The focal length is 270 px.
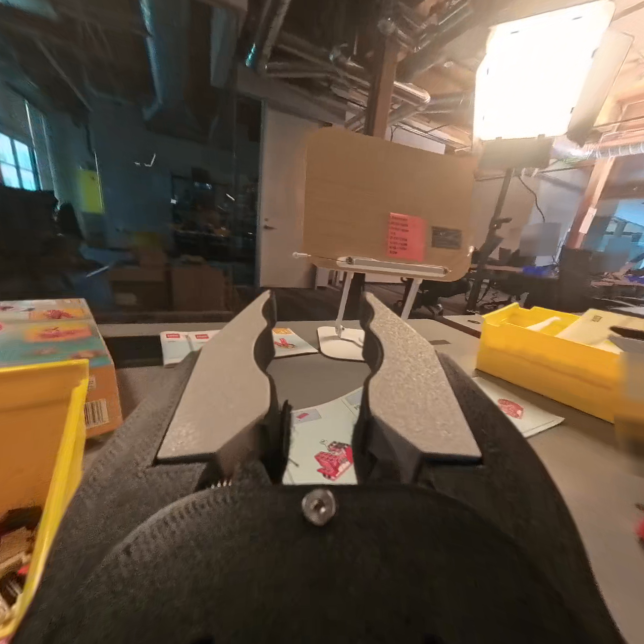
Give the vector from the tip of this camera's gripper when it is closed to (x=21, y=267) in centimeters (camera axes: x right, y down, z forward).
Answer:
(-311.9, -55.4, 265.0)

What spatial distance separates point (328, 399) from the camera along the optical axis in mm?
349

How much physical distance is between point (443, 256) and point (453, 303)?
4.018 metres

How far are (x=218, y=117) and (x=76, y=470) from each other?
15.324ft

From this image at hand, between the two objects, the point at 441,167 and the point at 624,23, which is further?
the point at 624,23

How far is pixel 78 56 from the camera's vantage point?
3355 millimetres

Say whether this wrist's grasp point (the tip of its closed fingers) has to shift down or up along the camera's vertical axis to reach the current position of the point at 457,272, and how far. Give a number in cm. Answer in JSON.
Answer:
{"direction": "up", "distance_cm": 8.2}

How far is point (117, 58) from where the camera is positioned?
3417mm

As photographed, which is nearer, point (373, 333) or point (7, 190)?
point (373, 333)

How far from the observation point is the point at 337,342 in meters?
0.536

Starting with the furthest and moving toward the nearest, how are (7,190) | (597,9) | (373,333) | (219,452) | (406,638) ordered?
(7,190), (597,9), (373,333), (219,452), (406,638)

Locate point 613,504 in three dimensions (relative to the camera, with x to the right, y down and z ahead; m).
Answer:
(0.268, 0.168, 0.248)

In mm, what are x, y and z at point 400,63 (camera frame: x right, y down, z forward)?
(816, -2696, 2815)

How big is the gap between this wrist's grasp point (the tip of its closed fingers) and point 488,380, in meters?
0.440

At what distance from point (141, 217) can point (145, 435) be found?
483.7 cm

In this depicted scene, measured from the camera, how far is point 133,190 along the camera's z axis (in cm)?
379.7

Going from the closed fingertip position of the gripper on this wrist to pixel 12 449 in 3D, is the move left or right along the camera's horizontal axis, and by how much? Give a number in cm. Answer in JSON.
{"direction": "left", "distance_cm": 18.7}

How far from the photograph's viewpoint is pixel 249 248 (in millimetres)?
4128

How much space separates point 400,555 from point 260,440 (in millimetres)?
39

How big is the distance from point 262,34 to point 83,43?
2627 millimetres

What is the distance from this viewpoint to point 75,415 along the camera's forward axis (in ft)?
0.434

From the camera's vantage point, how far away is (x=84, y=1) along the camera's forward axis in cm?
266.6

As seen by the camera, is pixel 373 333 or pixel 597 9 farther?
pixel 597 9

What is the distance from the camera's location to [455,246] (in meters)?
0.527

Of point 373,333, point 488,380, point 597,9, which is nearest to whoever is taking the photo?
point 373,333

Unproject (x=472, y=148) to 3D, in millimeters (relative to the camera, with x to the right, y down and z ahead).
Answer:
(434, -498, 777)

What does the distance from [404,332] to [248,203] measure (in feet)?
14.255
